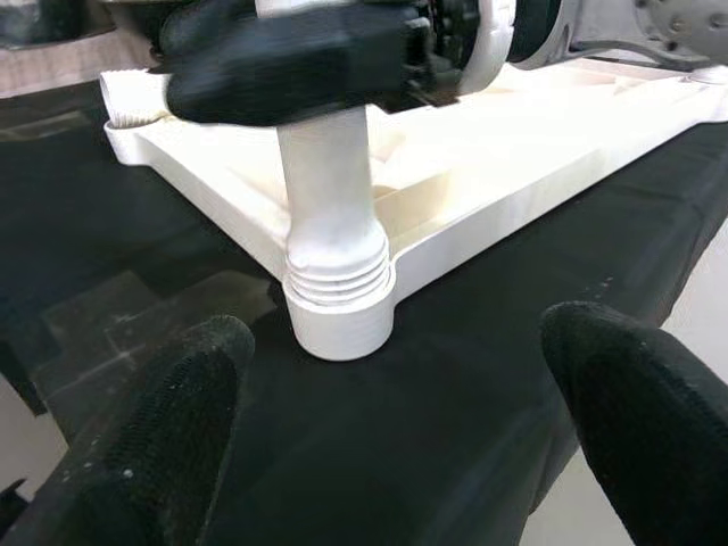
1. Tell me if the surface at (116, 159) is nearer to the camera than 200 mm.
no
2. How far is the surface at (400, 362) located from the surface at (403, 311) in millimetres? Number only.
32
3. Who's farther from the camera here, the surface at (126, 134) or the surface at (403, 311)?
surface at (126, 134)
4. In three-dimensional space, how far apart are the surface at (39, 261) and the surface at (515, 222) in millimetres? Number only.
278
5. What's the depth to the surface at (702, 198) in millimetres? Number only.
315
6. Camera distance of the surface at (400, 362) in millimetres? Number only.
203
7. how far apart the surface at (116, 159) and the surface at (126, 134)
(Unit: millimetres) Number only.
35
